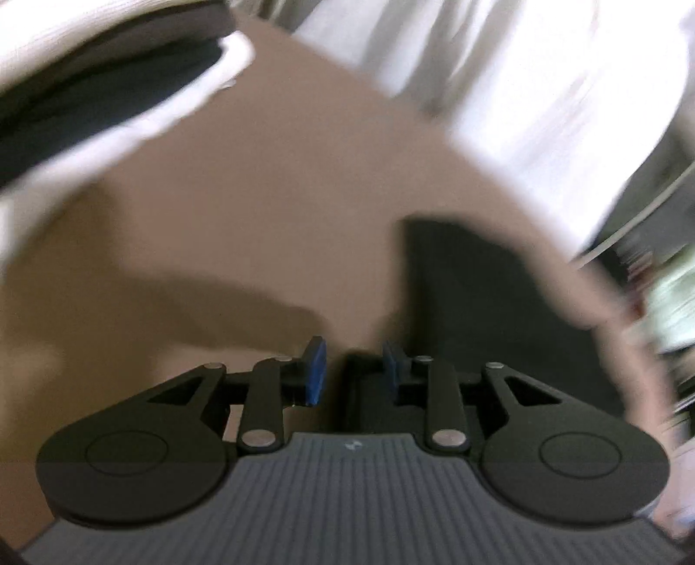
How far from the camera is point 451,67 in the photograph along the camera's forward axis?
51.7cm

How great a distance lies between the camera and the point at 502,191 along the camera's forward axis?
0.430 metres

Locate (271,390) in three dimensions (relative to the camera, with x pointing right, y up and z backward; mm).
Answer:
(-22, -33, -81)

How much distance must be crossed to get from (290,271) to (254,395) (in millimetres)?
131

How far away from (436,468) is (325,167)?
25.9 cm

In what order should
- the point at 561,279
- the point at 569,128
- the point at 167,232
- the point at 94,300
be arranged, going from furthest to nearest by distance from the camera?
the point at 569,128, the point at 561,279, the point at 167,232, the point at 94,300

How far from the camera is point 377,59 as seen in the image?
0.593 meters

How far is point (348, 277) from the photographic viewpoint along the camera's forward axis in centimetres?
22.1

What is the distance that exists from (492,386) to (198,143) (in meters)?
0.254

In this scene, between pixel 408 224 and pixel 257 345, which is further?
pixel 408 224

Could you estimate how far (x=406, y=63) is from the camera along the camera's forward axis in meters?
0.571

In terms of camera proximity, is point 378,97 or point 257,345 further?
point 378,97

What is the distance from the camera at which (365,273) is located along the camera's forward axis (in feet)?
0.757

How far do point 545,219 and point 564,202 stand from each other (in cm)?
6.0

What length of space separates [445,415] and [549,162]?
0.679 metres

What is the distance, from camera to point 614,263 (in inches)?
29.67

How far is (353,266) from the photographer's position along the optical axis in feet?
0.751

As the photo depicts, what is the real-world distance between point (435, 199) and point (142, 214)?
0.274m

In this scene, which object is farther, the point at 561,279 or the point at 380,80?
the point at 380,80

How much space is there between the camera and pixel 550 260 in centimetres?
39.6

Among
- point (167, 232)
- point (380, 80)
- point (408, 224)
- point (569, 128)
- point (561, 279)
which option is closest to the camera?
point (167, 232)

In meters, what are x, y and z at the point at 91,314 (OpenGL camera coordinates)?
(-0.142, -0.024, -0.129)

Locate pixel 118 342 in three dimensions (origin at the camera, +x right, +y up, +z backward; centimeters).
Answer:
(-12.2, -3.8, -13.1)
